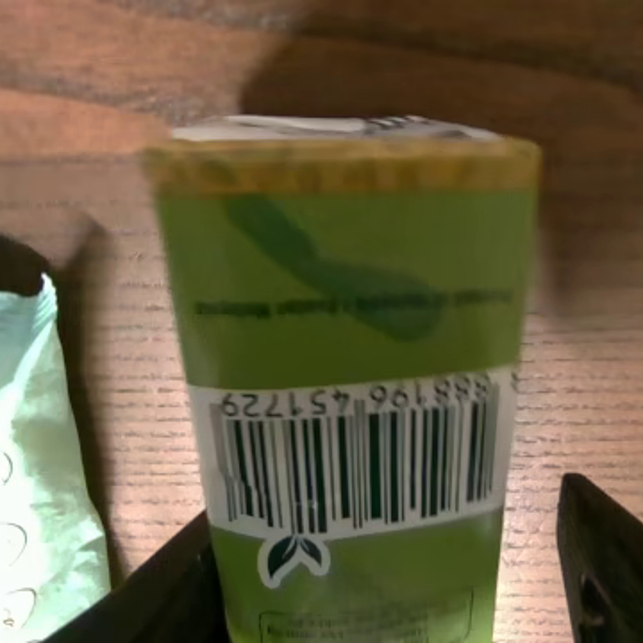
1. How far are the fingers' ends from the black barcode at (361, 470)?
3.7 centimetres.
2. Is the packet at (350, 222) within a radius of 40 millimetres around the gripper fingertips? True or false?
False.
